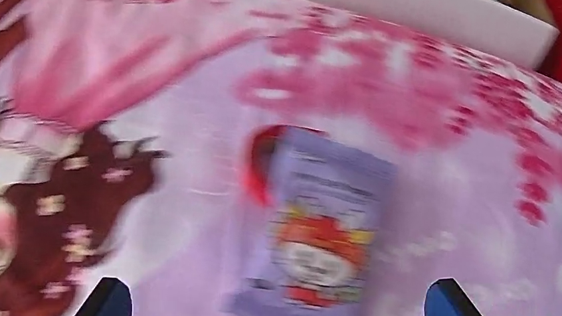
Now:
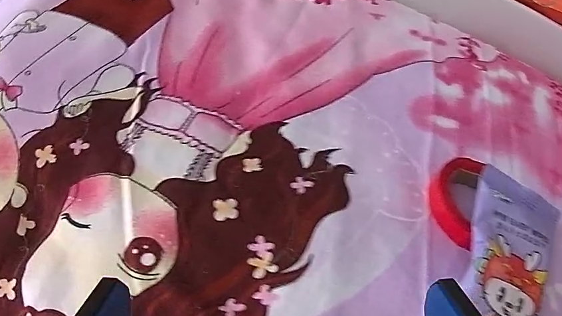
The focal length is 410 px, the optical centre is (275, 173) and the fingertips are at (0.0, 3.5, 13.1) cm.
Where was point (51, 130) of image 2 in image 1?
out of view
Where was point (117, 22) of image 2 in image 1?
out of view
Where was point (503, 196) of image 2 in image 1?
[312, 157]
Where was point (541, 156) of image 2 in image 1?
[393, 112]
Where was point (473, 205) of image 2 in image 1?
[268, 170]
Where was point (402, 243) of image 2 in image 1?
[208, 217]
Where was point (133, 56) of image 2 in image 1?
out of view
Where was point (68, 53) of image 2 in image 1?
out of view
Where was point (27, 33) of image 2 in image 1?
out of view
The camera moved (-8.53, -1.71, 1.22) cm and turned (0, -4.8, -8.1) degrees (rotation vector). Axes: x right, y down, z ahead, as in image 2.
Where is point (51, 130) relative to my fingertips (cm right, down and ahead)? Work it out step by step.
Same point in image 1: out of view, so can't triangulate
Depth by eye ≈ 21.3 cm
Right of the camera ≈ -13.1 cm
Down from the camera ≈ -2.5 cm
From the fingertips = (right, down, depth) - fingertips = (-13.1, -2.5, 21.3) - (0.0, 3.5, 13.1) = (-13.1, -6.0, 8.2) cm
Between the fingers? no
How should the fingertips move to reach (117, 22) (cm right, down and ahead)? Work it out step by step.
Same point in image 1: out of view, so can't triangulate
Depth by eye ≈ 27.0 cm
Right of the camera ≈ -11.5 cm
Down from the camera ≈ -11.1 cm
From the fingertips = (right, down, depth) - fingertips = (-11.5, -11.1, 27.0) - (0.0, 3.5, 13.1) = (-11.5, -14.6, 13.9) cm
Between the fingers? no
